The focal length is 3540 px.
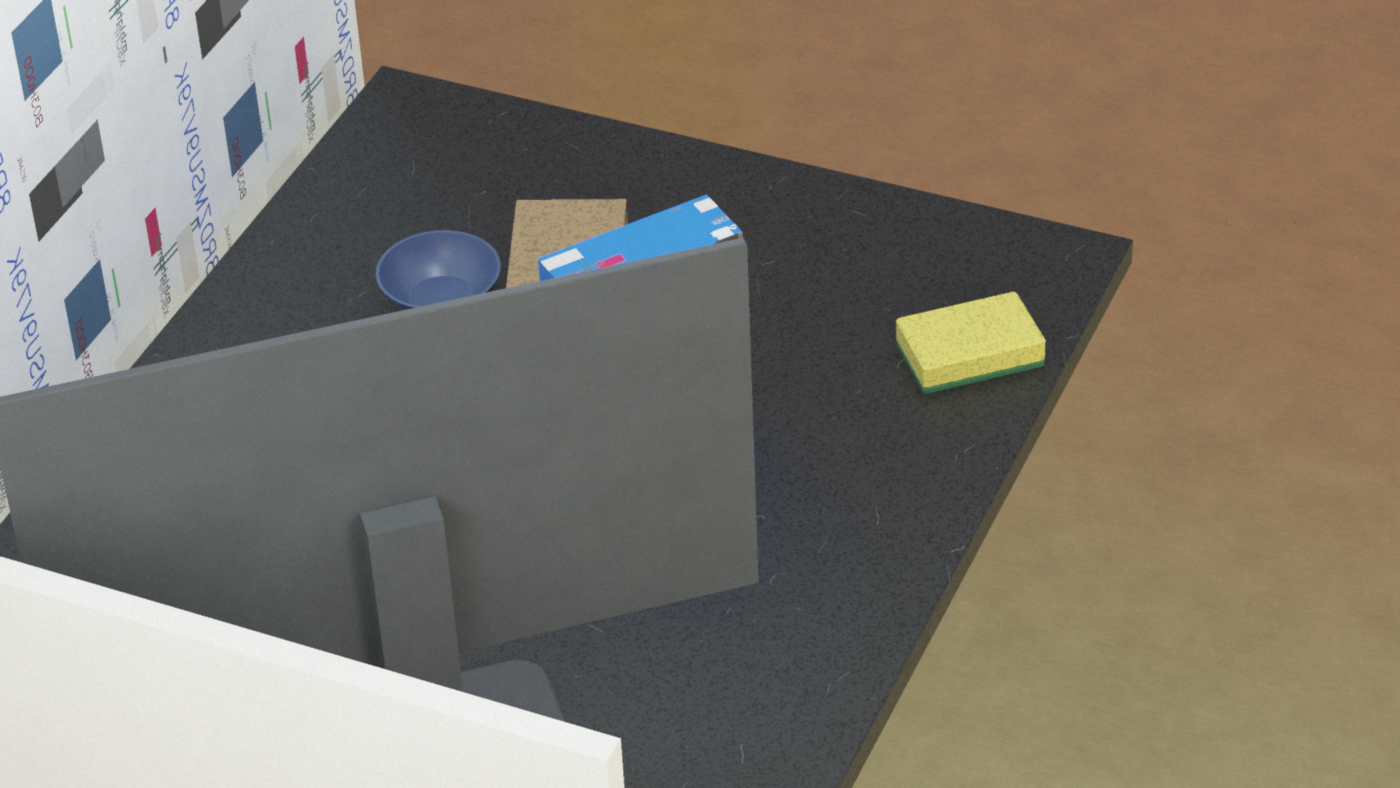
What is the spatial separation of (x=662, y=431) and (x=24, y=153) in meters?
0.660

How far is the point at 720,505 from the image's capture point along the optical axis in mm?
2616

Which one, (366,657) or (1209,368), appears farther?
(1209,368)

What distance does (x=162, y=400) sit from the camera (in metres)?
2.402

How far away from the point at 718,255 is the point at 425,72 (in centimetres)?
208.5

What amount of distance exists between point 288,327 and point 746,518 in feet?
2.104

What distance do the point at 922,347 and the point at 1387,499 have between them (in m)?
0.999

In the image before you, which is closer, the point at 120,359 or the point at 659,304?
the point at 659,304

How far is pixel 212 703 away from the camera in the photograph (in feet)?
7.408

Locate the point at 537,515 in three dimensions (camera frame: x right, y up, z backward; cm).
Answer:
(-11.8, -8.8, -256.9)

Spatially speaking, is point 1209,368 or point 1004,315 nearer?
point 1004,315

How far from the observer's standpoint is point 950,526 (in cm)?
289.2

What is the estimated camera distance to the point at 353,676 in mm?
2193

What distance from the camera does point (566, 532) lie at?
8.492 feet

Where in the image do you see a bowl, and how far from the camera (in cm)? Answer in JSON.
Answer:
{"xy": [437, 268], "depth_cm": 315.6}

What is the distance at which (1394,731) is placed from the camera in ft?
11.734

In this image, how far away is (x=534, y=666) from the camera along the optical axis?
2.774m

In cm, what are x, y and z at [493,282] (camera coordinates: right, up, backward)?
(-18.0, 9.7, -309.6)
